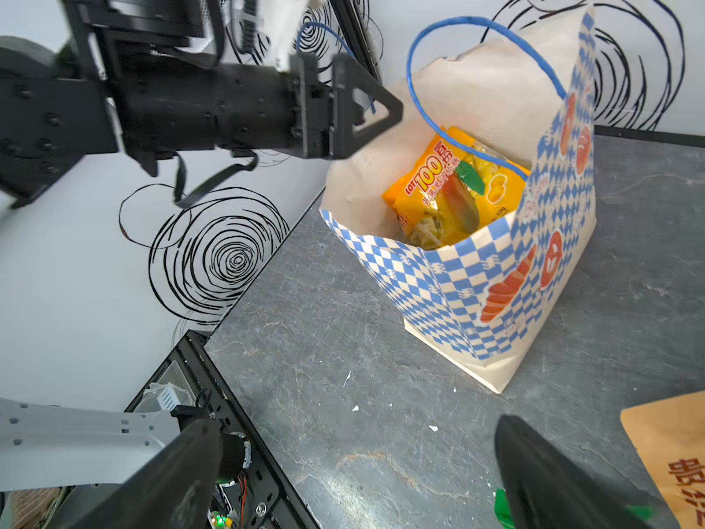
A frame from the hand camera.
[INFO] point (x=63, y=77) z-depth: 6.3 inches
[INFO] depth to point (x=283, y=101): 8.8 inches
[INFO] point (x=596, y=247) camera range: 16.0 inches
